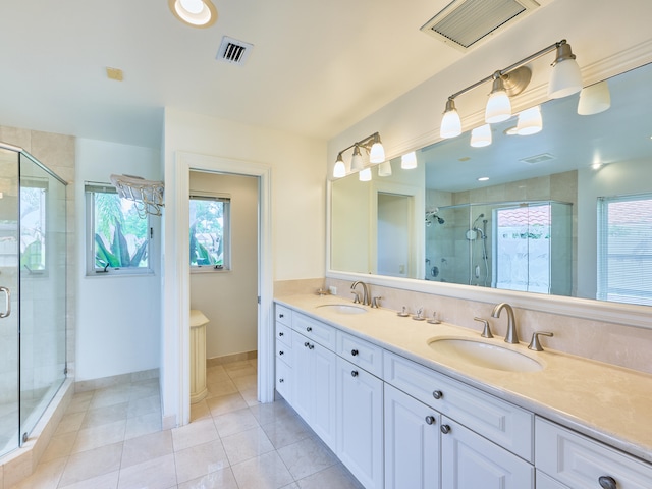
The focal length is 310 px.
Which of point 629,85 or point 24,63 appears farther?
point 24,63

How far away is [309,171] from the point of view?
9.52ft

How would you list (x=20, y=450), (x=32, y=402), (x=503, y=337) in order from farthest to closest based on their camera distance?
1. (x=32, y=402)
2. (x=20, y=450)
3. (x=503, y=337)

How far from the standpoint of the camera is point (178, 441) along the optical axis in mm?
2146

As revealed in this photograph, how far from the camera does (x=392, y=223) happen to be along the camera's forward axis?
231 centimetres

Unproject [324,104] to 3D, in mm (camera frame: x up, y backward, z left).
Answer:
(1026, -2236, 11)

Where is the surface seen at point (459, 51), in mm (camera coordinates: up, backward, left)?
(1007, -1593, -699)

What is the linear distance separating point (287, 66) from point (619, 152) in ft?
5.33

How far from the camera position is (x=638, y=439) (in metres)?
0.71

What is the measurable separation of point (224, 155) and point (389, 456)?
91.9 inches

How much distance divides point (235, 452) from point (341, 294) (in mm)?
1387

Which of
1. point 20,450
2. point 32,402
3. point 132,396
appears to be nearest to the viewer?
point 20,450

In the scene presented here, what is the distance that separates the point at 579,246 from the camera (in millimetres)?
1304

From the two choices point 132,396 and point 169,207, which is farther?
point 132,396

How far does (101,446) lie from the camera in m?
2.10

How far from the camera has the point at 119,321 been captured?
3.06 m

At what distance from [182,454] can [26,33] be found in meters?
2.51

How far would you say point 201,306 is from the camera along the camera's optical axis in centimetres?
348

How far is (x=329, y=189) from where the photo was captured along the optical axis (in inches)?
115

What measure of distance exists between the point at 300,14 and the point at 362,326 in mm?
1567

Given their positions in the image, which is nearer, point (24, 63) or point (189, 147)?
point (24, 63)

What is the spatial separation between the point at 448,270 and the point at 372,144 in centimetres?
108

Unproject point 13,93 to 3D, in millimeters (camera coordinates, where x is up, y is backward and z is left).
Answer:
(1011, -2039, 2086)
